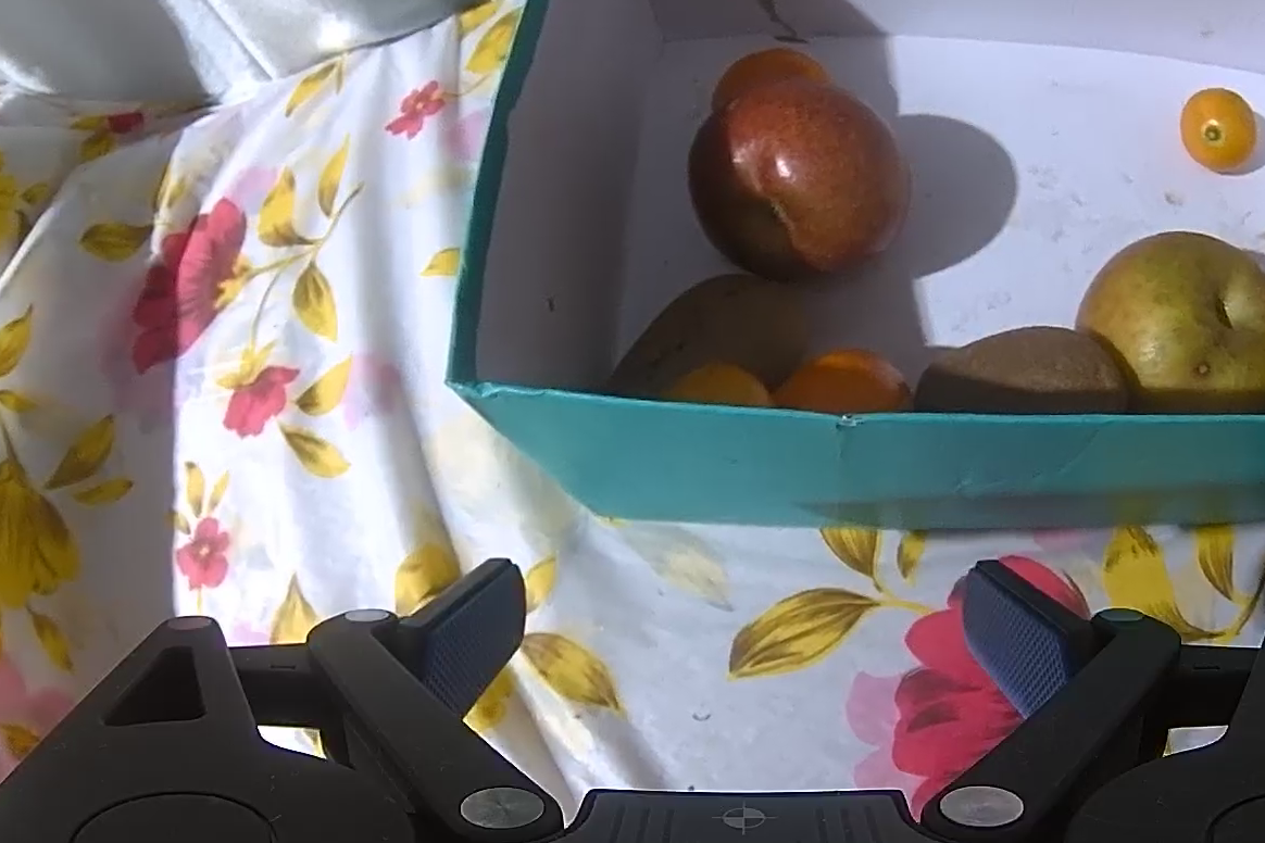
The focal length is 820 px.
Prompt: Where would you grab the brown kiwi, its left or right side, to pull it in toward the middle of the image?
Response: Left.

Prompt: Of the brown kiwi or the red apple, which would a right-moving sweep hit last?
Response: The brown kiwi.

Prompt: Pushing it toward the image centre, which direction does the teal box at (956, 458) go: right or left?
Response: Left.

